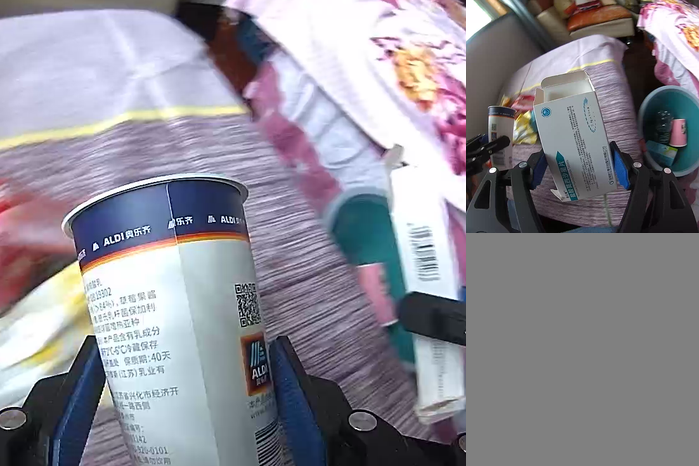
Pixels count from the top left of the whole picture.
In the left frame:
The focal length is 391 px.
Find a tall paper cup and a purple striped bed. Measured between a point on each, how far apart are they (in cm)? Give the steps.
Tall paper cup: pixel (183, 345), depth ~ 8.9 cm
Purple striped bed: pixel (5, 105), depth ~ 28.3 cm
Gap across the image ~ 20.5 cm
Depth gap = 28.3 - 8.9 = 19.4 cm
Total distance = sqrt(gap across the image**2 + depth gap**2) = sqrt(20.5**2 + 19.4**2) = 28.2 cm
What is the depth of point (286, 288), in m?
0.265
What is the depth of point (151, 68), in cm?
34.6
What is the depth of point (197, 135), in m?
0.315
